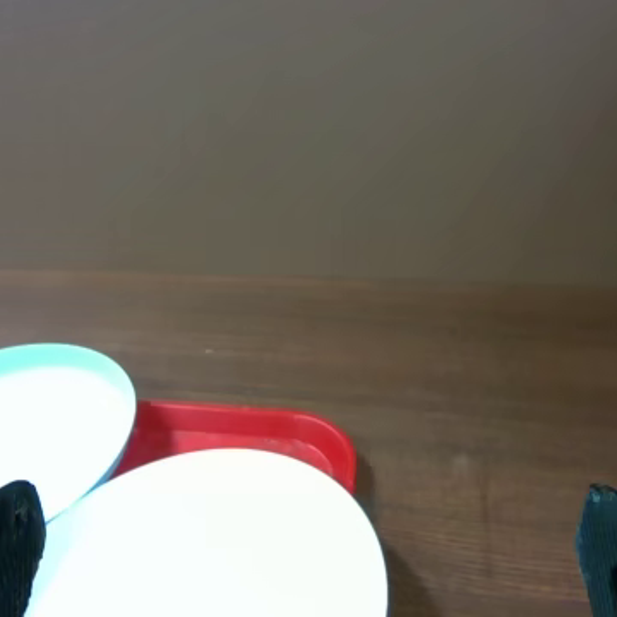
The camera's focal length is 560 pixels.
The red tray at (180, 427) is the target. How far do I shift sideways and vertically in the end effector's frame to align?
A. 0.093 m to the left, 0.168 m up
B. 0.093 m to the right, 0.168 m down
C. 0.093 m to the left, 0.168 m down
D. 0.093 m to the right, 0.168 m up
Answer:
C. 0.093 m to the left, 0.168 m down
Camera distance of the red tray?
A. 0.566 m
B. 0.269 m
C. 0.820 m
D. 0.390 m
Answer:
D. 0.390 m
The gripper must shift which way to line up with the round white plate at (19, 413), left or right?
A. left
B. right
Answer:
A. left
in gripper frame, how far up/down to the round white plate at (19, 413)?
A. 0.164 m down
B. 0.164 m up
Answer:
A. 0.164 m down
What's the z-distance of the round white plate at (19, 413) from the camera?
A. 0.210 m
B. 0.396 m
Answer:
B. 0.396 m
